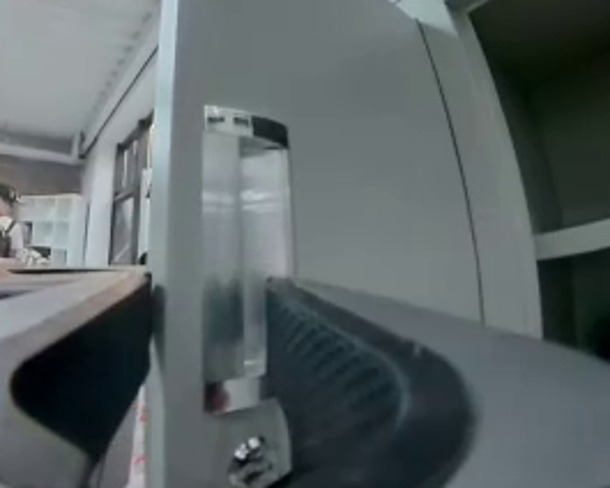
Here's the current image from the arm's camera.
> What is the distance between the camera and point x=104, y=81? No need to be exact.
Depth: 106 in.
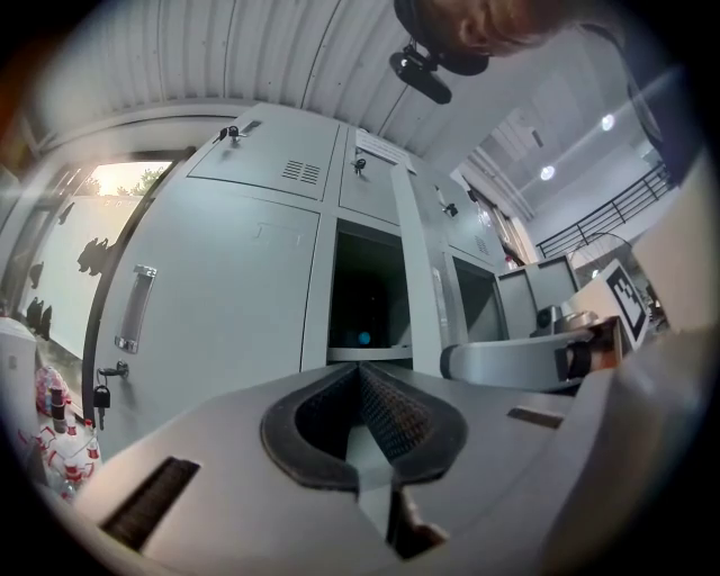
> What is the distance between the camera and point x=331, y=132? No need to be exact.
Depth: 16 in.
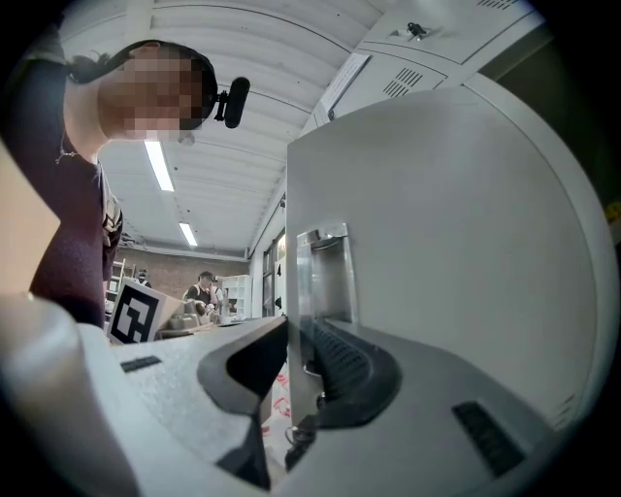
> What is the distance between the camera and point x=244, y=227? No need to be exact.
Depth: 129 in.
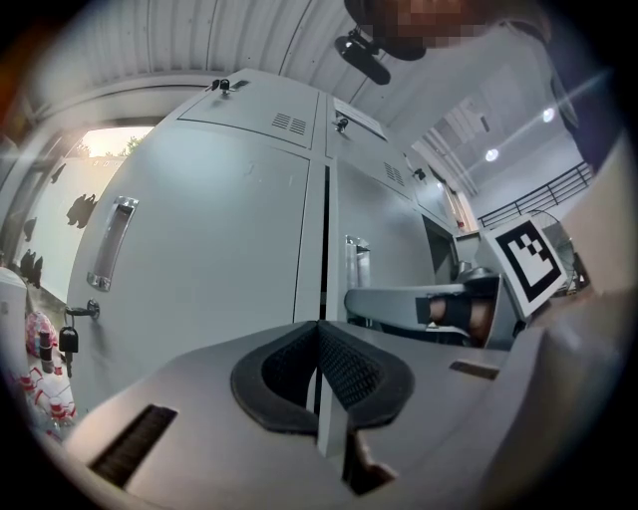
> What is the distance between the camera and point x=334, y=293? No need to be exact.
Depth: 6 in.
